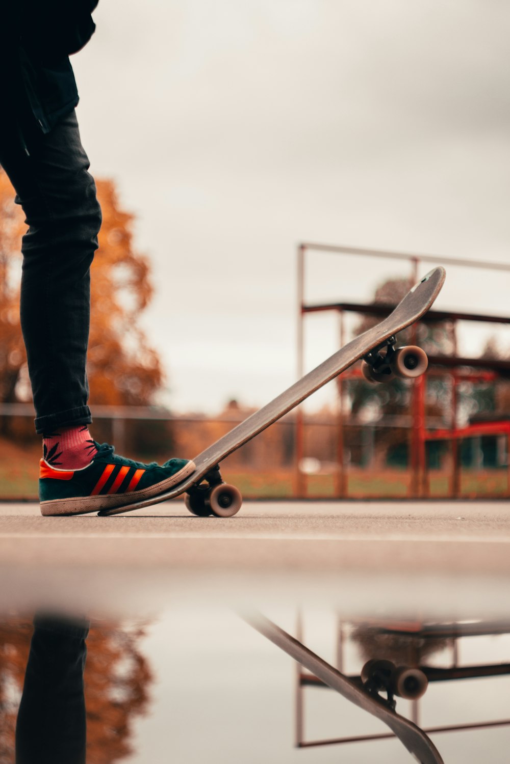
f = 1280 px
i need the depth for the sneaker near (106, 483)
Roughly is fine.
230 cm.
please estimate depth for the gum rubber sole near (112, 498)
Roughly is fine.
I'd say 231 cm.
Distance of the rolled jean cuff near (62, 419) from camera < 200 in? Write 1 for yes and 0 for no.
1
